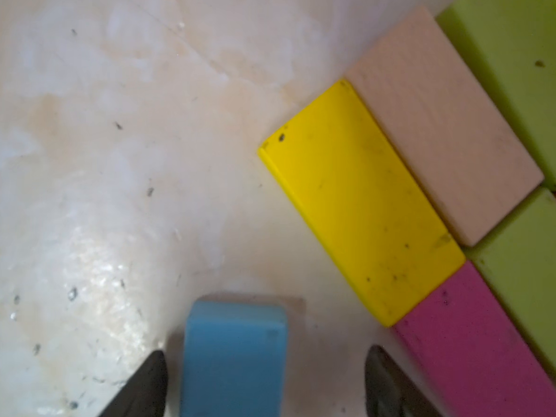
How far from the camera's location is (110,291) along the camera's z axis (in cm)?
9.5

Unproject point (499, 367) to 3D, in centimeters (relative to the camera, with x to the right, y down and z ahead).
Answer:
(6.3, 4.2, 9.7)

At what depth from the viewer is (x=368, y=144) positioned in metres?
0.087

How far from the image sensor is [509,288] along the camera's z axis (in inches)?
3.77

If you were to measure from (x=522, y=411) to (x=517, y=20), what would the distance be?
0.341 feet

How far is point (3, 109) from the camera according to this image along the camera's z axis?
0.087m

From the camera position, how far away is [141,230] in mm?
95

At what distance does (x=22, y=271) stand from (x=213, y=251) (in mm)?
58

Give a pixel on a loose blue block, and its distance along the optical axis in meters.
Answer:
(230, 403), 0.087 meters

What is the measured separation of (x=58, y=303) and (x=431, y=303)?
0.359 feet

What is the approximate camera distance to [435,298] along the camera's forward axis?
0.093 meters

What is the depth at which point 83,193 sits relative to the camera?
0.302 ft

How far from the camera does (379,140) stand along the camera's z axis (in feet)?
0.287

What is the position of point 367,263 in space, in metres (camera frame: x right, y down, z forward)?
(0.024, 0.014, 0.089)

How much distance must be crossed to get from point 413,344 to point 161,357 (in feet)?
0.237
